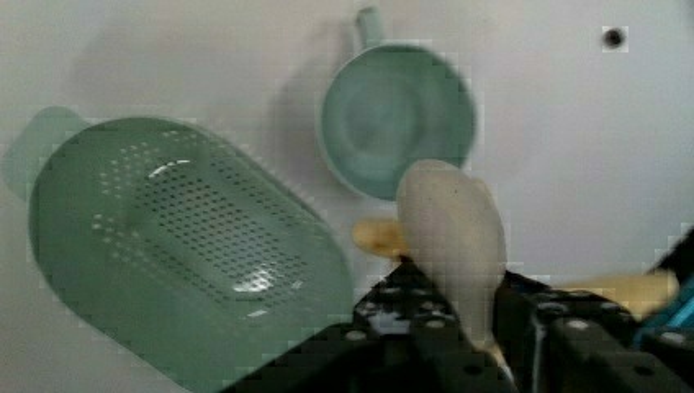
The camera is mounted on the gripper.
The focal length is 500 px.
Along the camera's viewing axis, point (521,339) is 13.5 centimetres out.
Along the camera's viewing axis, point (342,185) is 44.3 centimetres out.
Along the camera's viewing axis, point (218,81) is 43.7 centimetres out.
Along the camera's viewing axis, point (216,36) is 43.4 centimetres out.
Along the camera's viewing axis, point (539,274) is 47.4 centimetres out.
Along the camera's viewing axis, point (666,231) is 49.2 centimetres out.
